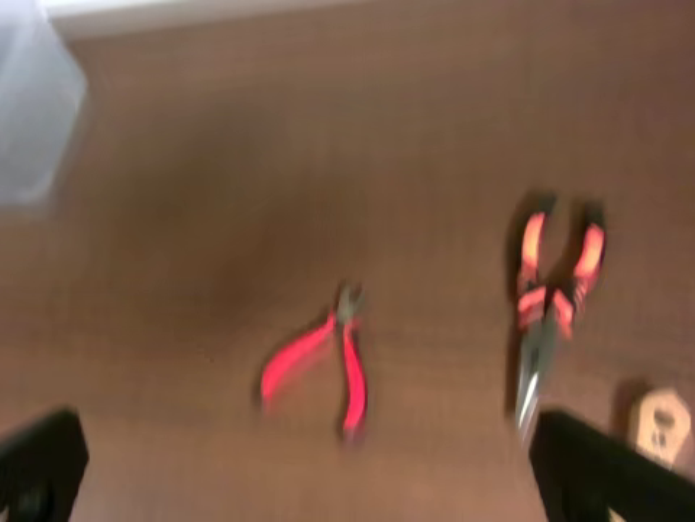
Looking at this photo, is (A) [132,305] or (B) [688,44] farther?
(B) [688,44]

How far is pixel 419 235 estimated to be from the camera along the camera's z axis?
1.211 ft

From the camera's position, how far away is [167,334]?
1.185 ft

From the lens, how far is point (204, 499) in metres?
0.31

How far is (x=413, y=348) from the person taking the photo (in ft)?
1.09

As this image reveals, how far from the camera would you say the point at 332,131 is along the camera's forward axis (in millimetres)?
426

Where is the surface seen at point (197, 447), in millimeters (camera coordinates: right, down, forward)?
(-106, 131, 321)

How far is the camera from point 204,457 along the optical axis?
318 mm

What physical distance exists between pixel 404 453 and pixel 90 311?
0.28 meters

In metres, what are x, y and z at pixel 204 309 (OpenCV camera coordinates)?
(-0.114, 0.039, 0.366)

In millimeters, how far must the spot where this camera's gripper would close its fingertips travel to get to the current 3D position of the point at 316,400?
240

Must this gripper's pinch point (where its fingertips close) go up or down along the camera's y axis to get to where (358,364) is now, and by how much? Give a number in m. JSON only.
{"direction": "down", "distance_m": 0.036}

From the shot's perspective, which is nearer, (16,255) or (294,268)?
(294,268)

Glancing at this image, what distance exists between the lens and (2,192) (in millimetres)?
419

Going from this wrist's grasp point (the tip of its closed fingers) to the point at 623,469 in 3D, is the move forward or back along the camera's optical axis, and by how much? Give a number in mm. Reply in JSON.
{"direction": "back", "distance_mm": 22}

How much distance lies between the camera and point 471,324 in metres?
0.34

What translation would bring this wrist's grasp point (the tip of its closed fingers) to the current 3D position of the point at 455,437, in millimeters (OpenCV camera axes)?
(77, 77, 211)

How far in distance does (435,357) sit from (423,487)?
0.08 metres

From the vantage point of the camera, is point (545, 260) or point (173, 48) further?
point (173, 48)

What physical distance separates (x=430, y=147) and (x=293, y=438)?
0.840 ft

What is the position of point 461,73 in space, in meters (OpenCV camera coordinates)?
(0.101, -0.169, 0.434)

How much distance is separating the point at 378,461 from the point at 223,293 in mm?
170

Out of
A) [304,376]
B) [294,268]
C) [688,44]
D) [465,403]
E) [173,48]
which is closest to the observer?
[465,403]

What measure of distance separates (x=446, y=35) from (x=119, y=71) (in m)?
0.35

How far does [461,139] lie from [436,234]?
0.302 feet

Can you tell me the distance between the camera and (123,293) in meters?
0.38

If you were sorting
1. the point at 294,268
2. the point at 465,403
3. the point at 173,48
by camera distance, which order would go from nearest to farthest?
the point at 465,403
the point at 294,268
the point at 173,48
